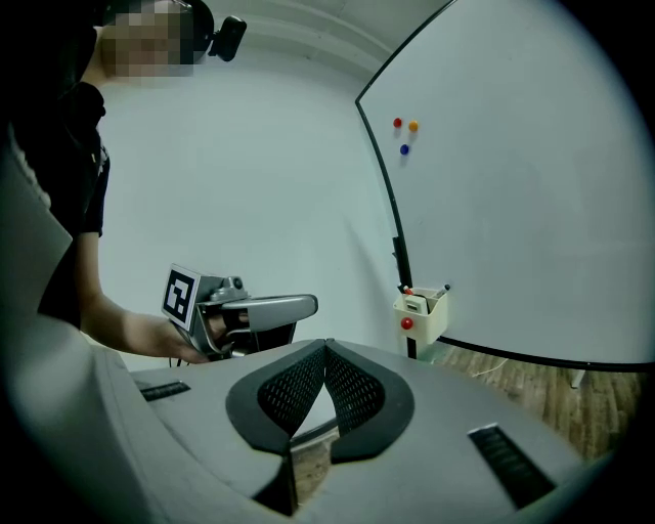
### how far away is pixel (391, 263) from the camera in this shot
Roughly 43.3 inches.

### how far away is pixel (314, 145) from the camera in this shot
Roughly 34.5 inches.

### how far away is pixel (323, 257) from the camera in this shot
Roughly 33.2 inches.

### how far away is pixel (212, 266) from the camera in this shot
Roughly 23.0 inches.

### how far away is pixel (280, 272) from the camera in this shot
Roughly 28.6 inches.

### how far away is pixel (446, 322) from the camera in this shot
Roughly 13.3 inches.

